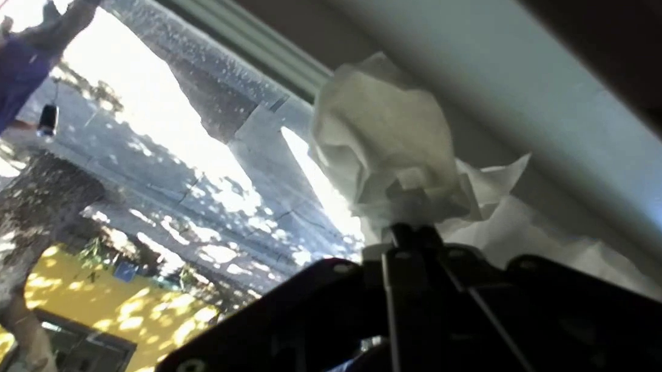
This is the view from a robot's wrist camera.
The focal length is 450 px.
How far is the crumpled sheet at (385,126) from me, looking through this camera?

15 cm

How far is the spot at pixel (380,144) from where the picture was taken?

15 cm

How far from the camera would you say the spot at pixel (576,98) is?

30 cm

